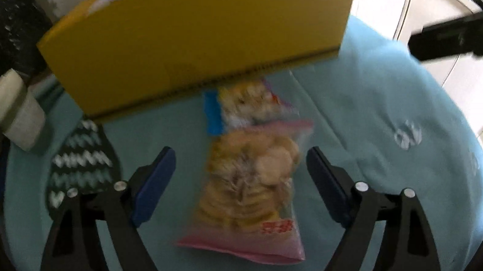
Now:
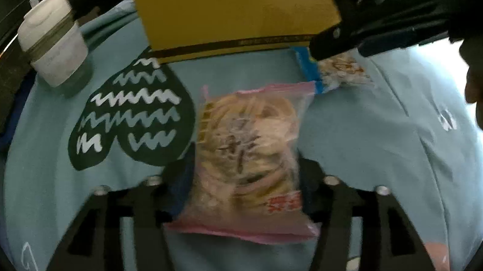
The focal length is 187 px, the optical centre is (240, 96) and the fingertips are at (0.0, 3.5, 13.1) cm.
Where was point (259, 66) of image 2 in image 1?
[172, 117]
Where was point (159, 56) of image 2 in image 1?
[94, 118]
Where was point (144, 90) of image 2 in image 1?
[87, 152]
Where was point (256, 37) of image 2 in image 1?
[169, 90]
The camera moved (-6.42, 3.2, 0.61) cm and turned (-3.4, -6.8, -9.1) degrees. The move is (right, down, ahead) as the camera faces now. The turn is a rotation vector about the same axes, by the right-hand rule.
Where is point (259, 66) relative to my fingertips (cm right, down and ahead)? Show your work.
Same point in image 1: (172, 117)
Lens distortion: small
Corrected for the turn = (172, 117) rotated by (3.4, 6.8, 9.1) degrees = (195, 96)
Shift in x = 195 - 259 = -64 px
Pixels from centre = 195 - 240 = -45 px
Depth = (focal length · move right - pixels from centre · move ahead) / shift = (187 · (-6.42) - (-45) · 0.61) / (-64) = (-1200.54 - (-27.45)) / (-64) = -1173.09 / (-64) = 18.3 cm
Right of the camera = (x - centre x) · depth / focal length = (259 - 240) · 18.3 / 187 = 1.9 cm
Down from the camera = (y - centre y) · depth / focal length = (66 - 96) · 18.3 / 187 = -2.9 cm
Offset = (right, down, depth) - fingertips = (1.9, -2.9, 18.3) - (0.0, 3.5, 13.1) = (1.9, -6.4, 5.2) cm
Would closing now pinch that exact spot? no
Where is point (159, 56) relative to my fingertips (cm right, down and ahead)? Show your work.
Same point in image 1: (94, 118)
Lens distortion: too large to triangulate
Depth by eye ≈ 17.8 cm
Right of the camera ≈ -8.4 cm
Down from the camera ≈ -4.2 cm
Offset = (right, down, depth) - fingertips = (-8.4, -4.2, 17.8) - (0.0, 3.5, 13.1) = (-8.4, -7.7, 4.7) cm
Would closing now pinch that exact spot? no
